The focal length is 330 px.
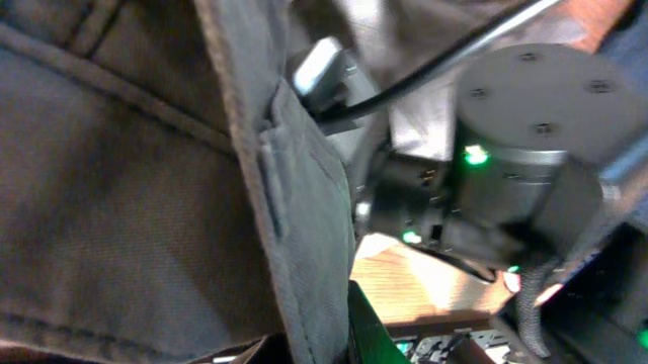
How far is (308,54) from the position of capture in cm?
16.0

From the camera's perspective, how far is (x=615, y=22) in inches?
16.80

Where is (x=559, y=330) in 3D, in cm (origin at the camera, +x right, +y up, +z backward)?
(10.6, -6.7, -14.8)

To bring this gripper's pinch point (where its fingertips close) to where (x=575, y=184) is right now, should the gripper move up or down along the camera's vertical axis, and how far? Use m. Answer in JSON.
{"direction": "up", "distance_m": 0.033}

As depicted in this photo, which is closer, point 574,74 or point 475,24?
point 574,74

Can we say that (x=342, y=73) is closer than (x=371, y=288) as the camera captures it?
Yes

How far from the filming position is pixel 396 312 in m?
0.47

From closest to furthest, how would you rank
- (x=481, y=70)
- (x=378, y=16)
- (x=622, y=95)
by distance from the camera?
(x=622, y=95) < (x=481, y=70) < (x=378, y=16)

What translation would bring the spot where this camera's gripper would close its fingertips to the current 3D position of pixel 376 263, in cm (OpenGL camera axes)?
(6.3, -6.7, -31.4)

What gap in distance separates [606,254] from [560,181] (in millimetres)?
93

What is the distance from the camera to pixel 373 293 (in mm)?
430

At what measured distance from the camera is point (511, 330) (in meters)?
0.16

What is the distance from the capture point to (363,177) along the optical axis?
0.20 m

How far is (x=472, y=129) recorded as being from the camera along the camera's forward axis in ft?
0.37

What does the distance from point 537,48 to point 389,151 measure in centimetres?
10.0

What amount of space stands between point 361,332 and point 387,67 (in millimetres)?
280

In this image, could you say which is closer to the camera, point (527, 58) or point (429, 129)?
point (527, 58)

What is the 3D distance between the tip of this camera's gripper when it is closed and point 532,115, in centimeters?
9.2

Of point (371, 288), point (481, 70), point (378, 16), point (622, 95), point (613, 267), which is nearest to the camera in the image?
point (622, 95)

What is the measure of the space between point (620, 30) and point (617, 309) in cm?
46.4

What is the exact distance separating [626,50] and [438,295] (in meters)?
0.42

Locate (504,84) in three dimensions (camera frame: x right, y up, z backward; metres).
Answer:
(0.067, 0.037, -0.122)

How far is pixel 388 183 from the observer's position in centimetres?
19.5

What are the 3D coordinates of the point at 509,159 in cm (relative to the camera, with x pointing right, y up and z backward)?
(5.9, 0.8, -10.5)

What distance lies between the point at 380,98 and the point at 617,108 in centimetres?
9.4

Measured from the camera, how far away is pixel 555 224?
4.50 inches
